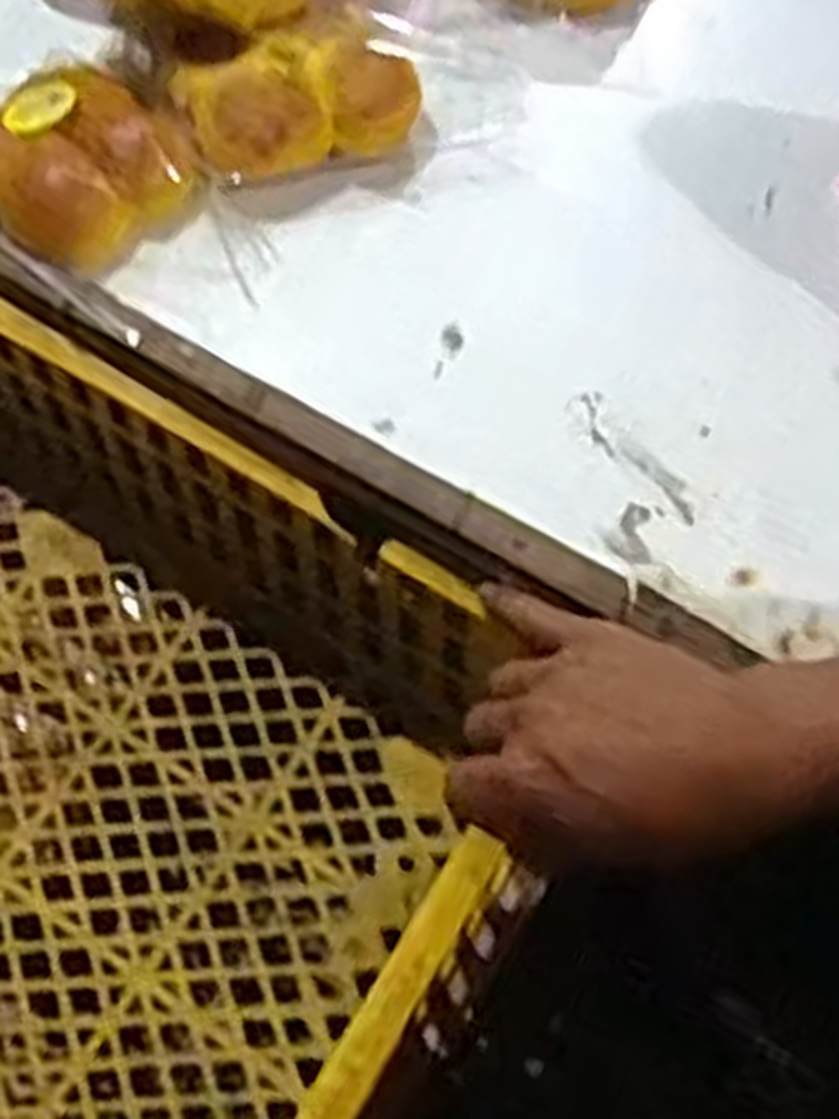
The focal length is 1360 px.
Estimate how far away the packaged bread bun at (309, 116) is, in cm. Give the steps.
Opposite edges: (182, 127), (420, 82)
Actual size ≈ 12.5 cm
Size in pixels = √((420 - 182)² + (127 - 82)²) = 242 px
Depth = focal length · actual size / size in pixels = 1360 · 12.5 / 242 = 70.2 cm
